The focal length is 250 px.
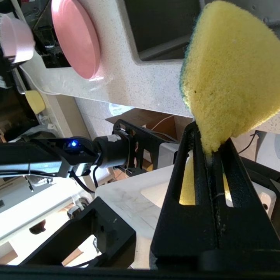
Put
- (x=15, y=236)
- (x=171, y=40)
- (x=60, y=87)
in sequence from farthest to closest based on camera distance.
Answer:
(x=15, y=236) > (x=60, y=87) > (x=171, y=40)

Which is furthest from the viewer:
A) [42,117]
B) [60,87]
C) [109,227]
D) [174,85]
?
[42,117]

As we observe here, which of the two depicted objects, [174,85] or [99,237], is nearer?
[99,237]

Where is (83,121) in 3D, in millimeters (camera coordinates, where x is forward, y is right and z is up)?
(3924, -820, 273)

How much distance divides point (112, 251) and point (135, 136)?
1.396ft

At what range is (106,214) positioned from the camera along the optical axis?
12.93 inches

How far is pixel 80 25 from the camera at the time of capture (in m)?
0.611

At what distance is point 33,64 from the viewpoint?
113.7 centimetres

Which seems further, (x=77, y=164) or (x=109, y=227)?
(x=77, y=164)

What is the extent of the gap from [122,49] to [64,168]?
0.286m

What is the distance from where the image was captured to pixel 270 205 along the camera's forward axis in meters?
0.394

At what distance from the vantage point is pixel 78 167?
0.599 m

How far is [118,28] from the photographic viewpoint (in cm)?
51.7

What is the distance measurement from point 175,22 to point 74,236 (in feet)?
1.568

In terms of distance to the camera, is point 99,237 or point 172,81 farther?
point 172,81

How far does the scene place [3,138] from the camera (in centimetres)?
138.9

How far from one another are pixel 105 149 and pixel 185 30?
349 millimetres

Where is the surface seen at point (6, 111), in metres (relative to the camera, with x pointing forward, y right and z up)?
(1.377, -0.662, 0.142)

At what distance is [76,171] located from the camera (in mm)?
601

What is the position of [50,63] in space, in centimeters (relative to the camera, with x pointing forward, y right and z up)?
(95.2, -31.3, 27.3)

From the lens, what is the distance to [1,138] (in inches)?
55.07

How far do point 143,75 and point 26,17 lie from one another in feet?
2.245

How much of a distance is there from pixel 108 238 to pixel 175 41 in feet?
1.439
